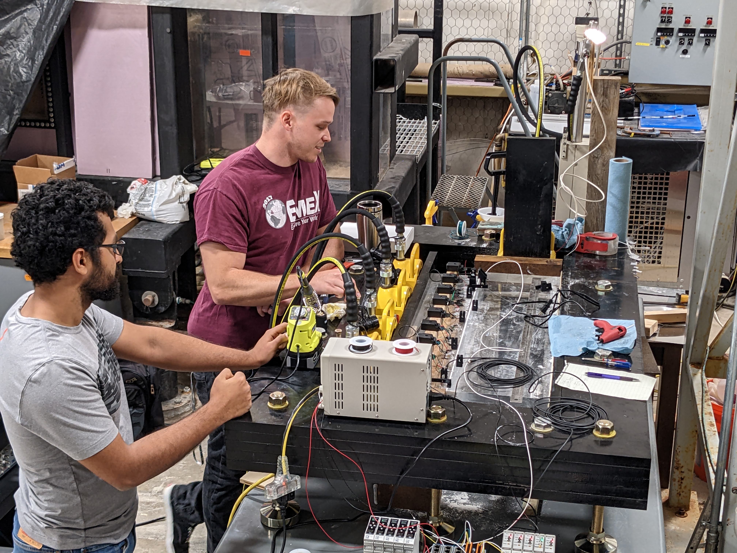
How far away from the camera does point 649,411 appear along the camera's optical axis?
1.93m

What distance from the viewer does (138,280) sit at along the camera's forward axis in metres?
3.84

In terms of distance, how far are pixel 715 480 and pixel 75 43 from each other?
11.3 feet

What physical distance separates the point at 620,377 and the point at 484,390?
36 centimetres

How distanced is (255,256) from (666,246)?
10.9 ft

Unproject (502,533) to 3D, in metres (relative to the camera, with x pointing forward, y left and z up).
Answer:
(1.84, -0.31, -0.59)

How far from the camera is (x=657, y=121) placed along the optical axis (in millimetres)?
4922

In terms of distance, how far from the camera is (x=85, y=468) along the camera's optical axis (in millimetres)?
1819

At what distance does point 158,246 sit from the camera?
3.70 metres

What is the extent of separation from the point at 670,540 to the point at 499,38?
13.8ft

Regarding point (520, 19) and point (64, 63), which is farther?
point (520, 19)

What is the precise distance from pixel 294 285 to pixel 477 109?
4120mm

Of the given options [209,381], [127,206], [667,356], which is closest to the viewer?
[209,381]

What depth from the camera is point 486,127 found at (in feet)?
20.4

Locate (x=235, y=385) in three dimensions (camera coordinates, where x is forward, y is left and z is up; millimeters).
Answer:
(1848, 309, -252)

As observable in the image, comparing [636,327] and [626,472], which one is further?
[636,327]

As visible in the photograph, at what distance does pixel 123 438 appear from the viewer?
6.25 feet

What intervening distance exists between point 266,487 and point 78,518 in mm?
460

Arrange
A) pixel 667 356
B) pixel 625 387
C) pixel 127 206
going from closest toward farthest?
pixel 625 387 → pixel 667 356 → pixel 127 206

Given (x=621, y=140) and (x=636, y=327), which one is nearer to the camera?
(x=636, y=327)

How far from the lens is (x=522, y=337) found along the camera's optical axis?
7.54 feet

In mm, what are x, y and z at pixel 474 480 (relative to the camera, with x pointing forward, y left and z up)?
(1759, -233, -450)

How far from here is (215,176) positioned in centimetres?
251
